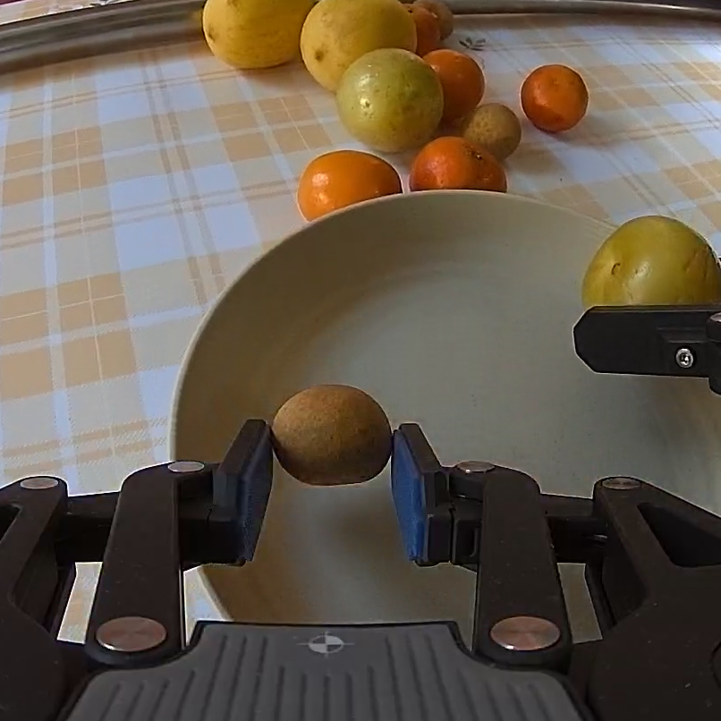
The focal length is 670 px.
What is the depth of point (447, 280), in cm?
24.1
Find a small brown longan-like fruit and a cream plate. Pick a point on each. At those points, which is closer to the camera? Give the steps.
Small brown longan-like fruit: pixel (332, 430), depth ≈ 14.4 cm
Cream plate: pixel (436, 301), depth ≈ 23.5 cm
Depths: 14.4 < 23.5
Closer to the camera: small brown longan-like fruit
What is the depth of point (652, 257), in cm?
17.8
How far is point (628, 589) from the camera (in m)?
0.070
